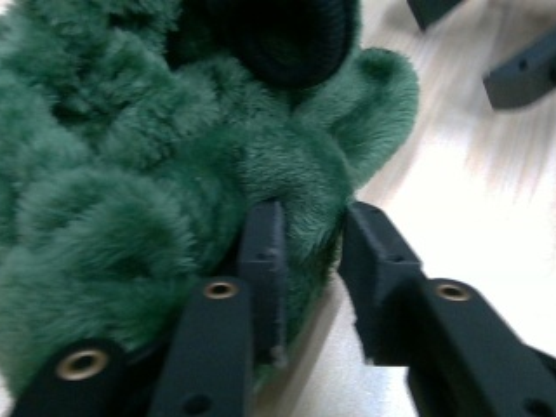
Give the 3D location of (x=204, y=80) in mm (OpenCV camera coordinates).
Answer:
(-20, -34, 100)

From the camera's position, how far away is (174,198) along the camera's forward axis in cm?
8.4

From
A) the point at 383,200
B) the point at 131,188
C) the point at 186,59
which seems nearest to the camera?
the point at 131,188

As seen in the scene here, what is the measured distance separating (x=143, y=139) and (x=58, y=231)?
1.14 inches

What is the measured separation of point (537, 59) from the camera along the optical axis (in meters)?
0.132

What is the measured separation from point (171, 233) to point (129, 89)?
0.126ft

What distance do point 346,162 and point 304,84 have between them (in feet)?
0.079

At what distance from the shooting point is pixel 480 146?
152mm

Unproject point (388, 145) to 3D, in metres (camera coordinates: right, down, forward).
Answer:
(0.032, -0.018, 0.108)

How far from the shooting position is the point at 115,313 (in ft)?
0.241

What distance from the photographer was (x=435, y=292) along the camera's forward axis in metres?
0.068

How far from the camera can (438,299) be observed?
66 mm

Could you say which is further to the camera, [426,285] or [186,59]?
[186,59]

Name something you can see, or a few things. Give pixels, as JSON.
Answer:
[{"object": "green plush cloth", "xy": [127, 174]}]

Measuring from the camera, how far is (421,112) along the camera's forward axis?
158mm

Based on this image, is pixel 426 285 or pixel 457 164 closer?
pixel 426 285

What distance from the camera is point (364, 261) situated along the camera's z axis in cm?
8.2

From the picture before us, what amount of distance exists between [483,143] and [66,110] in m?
0.149
